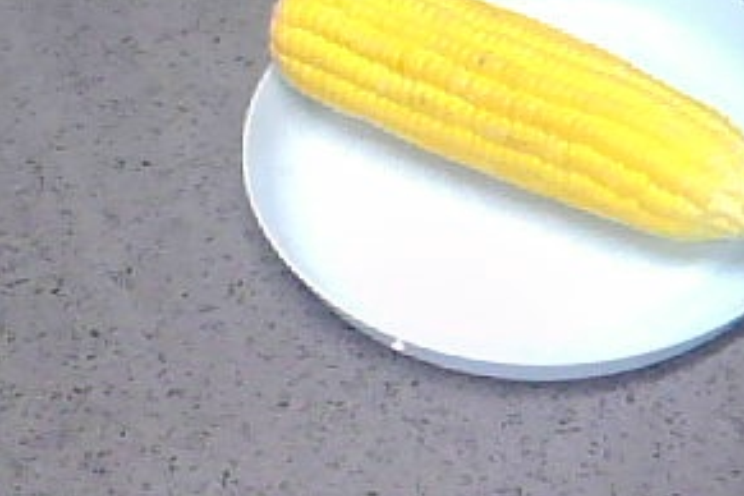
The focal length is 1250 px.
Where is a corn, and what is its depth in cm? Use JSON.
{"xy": [533, 98], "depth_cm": 35.6}
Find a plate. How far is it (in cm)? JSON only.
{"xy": [456, 277], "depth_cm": 37.2}
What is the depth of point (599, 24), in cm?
43.5
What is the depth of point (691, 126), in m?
0.348
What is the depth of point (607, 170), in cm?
35.2
